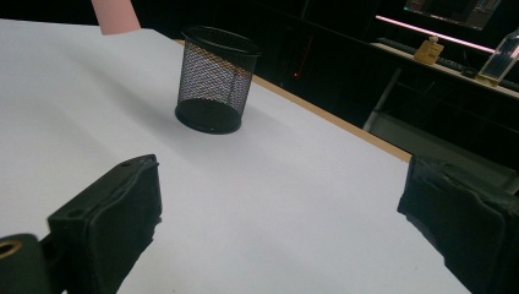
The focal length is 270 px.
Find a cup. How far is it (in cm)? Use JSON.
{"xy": [212, 79], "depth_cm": 27.5}
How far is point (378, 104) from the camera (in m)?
1.566
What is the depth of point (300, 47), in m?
1.826
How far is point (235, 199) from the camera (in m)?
0.230
